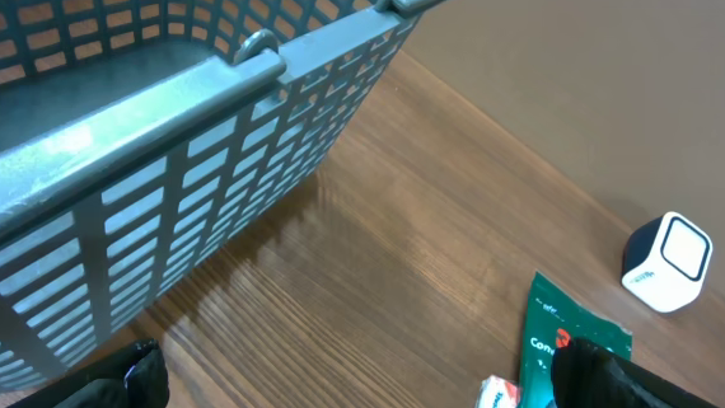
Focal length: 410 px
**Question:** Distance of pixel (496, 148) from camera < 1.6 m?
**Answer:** yes

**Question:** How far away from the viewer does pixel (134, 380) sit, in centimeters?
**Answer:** 8.3 cm

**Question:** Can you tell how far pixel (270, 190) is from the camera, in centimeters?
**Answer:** 34.0 cm

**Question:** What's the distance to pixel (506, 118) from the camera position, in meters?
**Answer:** 0.721 m

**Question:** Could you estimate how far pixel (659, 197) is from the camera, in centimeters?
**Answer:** 66.5 cm

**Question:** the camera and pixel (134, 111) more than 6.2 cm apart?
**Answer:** yes

